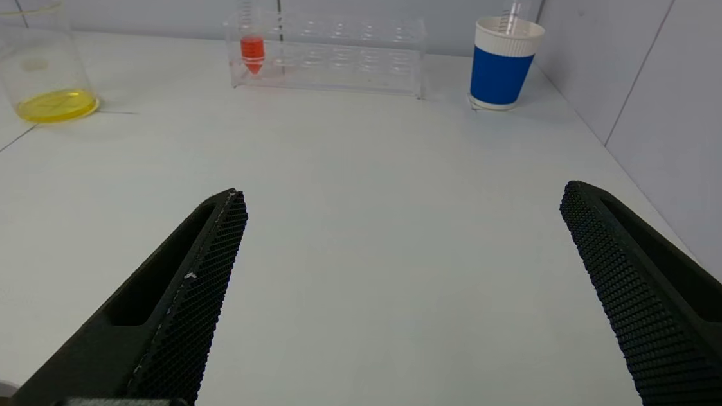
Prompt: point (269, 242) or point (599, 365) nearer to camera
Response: Point (599, 365)

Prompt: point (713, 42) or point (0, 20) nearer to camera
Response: Point (713, 42)

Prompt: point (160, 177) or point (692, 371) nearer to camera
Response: Point (692, 371)

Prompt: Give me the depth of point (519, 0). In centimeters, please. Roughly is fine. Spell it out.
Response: Sixty-three centimetres

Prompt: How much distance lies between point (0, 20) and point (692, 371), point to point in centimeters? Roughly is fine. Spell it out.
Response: Fifty-one centimetres

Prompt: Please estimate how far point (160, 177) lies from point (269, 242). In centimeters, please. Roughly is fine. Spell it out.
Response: Thirteen centimetres

